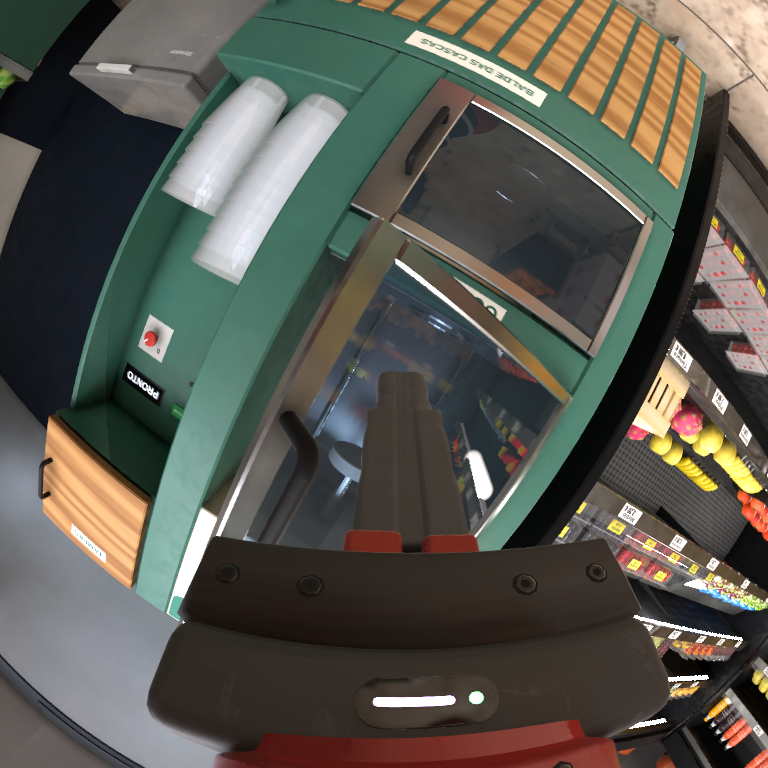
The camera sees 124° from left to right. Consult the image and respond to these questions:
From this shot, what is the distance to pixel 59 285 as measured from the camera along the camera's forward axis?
132.7 centimetres

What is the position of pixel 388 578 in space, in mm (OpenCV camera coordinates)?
(1, 33, 54)

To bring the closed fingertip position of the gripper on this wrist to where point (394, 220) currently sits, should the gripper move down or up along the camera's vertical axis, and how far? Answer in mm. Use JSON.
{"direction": "up", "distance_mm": 209}

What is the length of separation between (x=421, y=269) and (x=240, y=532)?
214 millimetres

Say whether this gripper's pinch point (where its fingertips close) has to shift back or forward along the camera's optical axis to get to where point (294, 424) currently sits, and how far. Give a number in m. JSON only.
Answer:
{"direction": "forward", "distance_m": 0.020}

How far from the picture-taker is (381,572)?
0.181 ft

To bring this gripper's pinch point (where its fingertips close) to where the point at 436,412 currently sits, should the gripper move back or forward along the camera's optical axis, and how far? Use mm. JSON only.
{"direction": "back", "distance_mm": 40}

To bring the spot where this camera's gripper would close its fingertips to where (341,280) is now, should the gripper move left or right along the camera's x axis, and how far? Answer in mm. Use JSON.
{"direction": "left", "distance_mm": 31}

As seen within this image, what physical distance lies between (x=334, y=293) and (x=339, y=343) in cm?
2.9

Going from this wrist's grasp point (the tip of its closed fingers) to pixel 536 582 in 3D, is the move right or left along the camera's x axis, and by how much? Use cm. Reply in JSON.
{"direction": "right", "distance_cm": 1.9}

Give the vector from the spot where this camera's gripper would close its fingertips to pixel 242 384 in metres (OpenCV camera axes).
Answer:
(-0.205, -0.001, 0.298)

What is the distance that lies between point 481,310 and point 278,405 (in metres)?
0.160

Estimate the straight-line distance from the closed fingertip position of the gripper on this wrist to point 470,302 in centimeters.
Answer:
11.1

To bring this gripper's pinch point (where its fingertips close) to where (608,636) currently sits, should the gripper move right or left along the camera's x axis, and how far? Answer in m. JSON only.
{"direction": "right", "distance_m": 0.028}

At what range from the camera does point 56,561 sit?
91.7 centimetres

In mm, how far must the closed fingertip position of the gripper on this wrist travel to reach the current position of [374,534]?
101

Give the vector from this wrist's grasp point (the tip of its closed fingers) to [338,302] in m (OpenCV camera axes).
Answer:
(-0.033, -0.046, 0.019)

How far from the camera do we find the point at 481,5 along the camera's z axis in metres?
0.350

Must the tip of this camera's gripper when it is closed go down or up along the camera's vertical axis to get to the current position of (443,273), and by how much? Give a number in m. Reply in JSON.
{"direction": "up", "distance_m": 0.073}

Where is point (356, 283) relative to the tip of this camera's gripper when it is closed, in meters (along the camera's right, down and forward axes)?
(-0.023, -0.056, 0.019)
